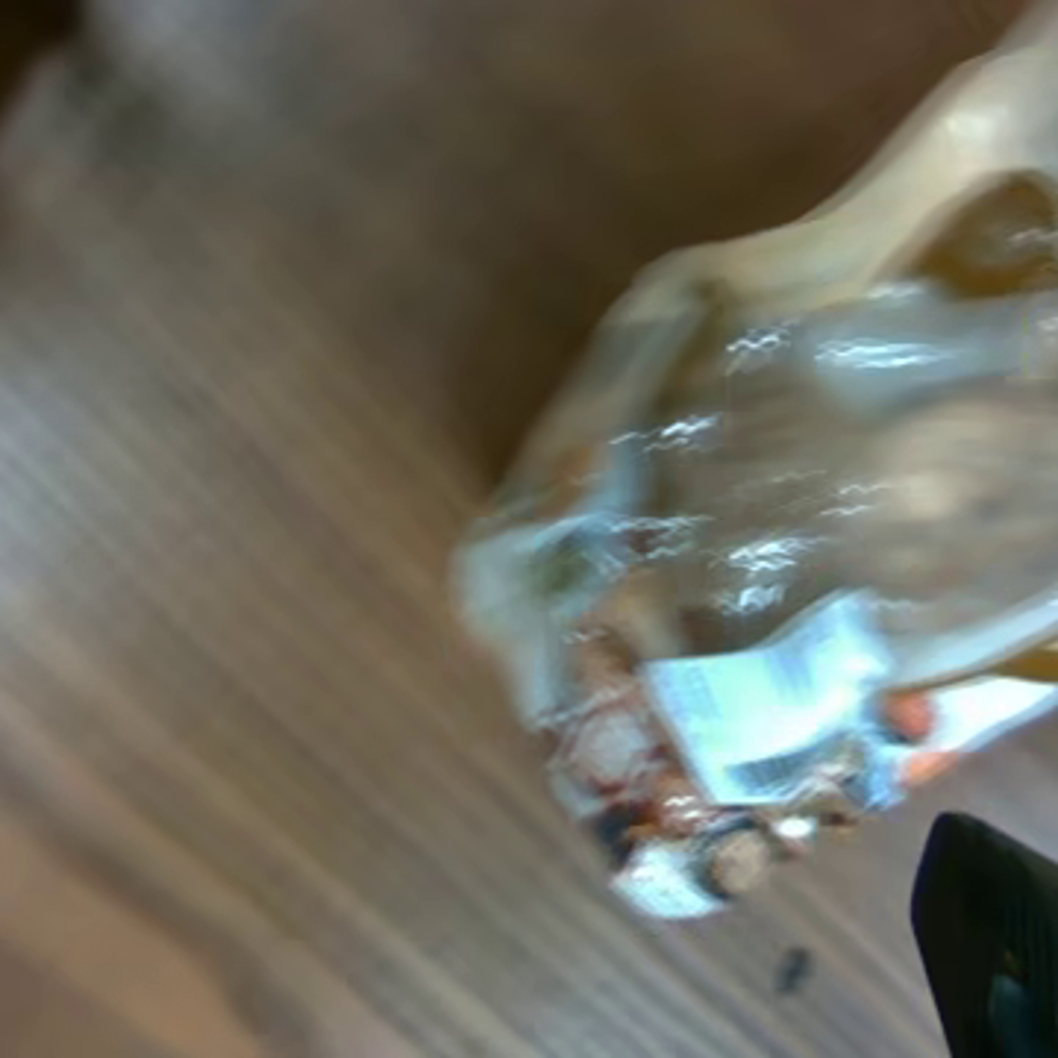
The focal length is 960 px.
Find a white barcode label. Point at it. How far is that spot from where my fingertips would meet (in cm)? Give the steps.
Where the fingertips would meet: pixel (435, 868), depth ≈ 9.5 cm
White barcode label: pixel (765, 703), depth ≈ 17.6 cm
Forward = object depth − fingertip depth = 17.6 − 9.5 = 8.1 cm
Right of the fingertips ≈ 6.0 cm
Down from the fingertips ≈ -0.2 cm
Distance = √(forward² + right² + down²) = √(8.1² + 6.0² + (-0.2)²) = 10.1 cm
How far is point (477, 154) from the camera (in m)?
0.17
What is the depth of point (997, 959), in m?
0.08
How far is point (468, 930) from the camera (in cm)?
22.0
